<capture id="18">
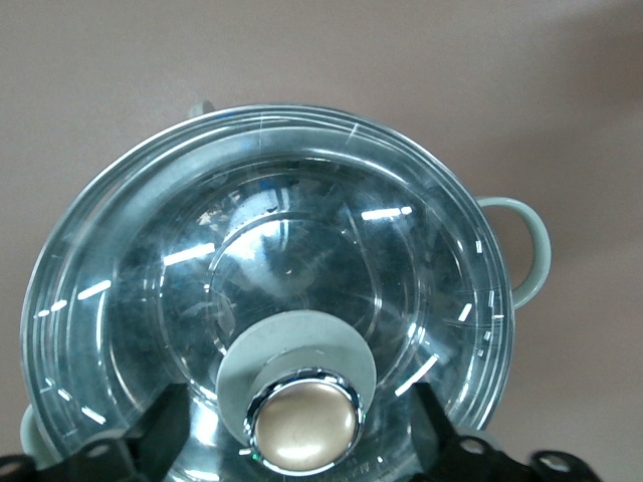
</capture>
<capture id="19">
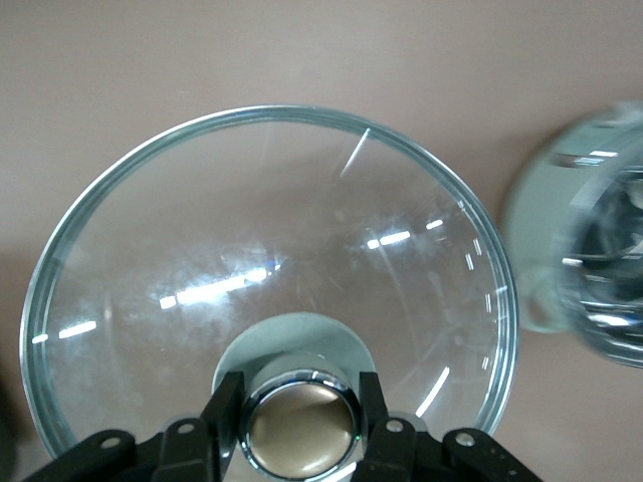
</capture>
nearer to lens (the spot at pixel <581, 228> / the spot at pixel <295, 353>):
The spot at pixel <295, 353>
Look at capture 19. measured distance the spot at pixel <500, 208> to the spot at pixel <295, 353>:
15.5 inches
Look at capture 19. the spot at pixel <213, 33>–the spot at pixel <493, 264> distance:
14.9 inches
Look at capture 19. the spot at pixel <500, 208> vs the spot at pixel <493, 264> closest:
The spot at pixel <493, 264>
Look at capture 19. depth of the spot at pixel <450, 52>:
16.4 inches
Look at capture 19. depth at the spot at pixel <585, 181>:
12.8 inches
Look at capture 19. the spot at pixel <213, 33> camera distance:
16.5 inches
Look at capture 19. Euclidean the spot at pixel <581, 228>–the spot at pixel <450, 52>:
8.9 inches
